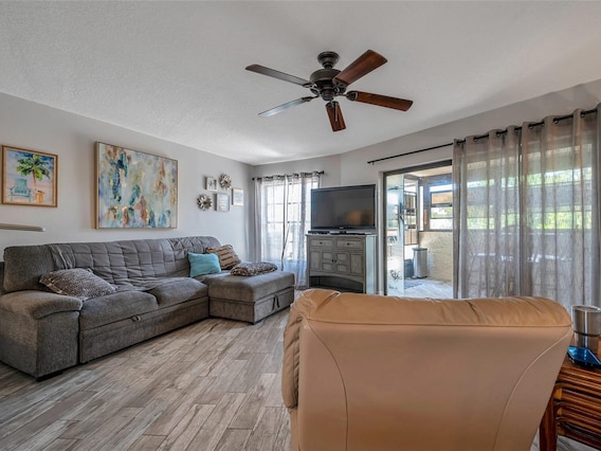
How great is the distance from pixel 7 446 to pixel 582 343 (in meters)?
2.89

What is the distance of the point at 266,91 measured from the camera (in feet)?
8.39

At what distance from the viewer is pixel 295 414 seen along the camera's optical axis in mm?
956

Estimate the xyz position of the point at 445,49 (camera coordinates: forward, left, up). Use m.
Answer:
(1.91, -1.04, 1.25)

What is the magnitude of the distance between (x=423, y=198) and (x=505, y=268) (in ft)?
5.45

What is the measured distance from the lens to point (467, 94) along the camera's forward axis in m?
2.57

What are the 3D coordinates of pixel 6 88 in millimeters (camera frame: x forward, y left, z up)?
(2562, 2683, 1252)

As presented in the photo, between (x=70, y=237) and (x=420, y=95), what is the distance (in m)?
4.04

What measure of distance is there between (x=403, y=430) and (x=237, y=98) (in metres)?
2.84

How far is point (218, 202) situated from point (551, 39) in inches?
178

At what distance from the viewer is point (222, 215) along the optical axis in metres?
5.07

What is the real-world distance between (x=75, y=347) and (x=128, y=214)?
1.83 meters

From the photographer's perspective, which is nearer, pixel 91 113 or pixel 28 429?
pixel 28 429

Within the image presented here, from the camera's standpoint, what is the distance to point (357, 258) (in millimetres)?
4003

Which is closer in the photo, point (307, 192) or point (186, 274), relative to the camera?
point (186, 274)

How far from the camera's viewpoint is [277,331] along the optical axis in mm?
3043

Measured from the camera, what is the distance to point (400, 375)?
2.41ft

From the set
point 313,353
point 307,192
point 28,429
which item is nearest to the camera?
point 313,353

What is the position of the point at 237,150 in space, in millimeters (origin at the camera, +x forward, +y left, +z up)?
(4654, 1061, 1263)

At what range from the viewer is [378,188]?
4.25 m

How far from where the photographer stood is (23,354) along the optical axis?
2.14 m

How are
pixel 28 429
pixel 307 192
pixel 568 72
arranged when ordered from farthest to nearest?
pixel 307 192 > pixel 568 72 > pixel 28 429

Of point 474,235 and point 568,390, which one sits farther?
point 474,235
